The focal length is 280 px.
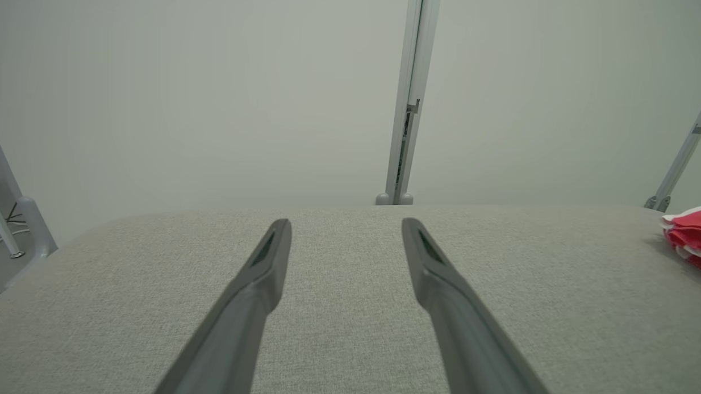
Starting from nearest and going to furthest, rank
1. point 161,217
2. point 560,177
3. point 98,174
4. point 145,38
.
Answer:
point 161,217 < point 145,38 < point 98,174 < point 560,177

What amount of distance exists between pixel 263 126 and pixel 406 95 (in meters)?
0.369

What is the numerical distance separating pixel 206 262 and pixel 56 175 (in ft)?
2.351

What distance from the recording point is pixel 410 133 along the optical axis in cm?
75.9

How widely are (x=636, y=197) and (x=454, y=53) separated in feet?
2.965

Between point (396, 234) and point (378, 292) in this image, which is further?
point (396, 234)

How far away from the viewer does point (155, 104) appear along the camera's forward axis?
65.0 cm

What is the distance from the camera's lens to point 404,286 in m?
0.276

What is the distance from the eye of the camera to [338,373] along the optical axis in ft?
0.640

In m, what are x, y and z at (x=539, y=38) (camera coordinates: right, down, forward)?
(0.475, -0.398, 0.690)

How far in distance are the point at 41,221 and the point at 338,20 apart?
95.5 cm

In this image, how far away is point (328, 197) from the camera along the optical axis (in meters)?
0.813

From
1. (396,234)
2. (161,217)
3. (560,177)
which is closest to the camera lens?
(396,234)

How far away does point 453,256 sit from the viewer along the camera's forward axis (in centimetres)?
32.7

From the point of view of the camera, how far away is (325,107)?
2.305 ft

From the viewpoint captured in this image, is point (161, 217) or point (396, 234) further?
point (161, 217)

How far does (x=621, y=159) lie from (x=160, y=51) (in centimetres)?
135.1

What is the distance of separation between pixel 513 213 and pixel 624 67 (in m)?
0.694

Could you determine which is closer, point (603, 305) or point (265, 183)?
point (603, 305)

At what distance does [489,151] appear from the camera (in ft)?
2.657

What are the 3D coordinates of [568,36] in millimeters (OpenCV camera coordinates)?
(557, -412, 694)

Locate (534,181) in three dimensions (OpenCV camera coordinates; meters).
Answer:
(0.586, -0.048, 0.875)

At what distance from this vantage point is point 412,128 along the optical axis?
75.2cm
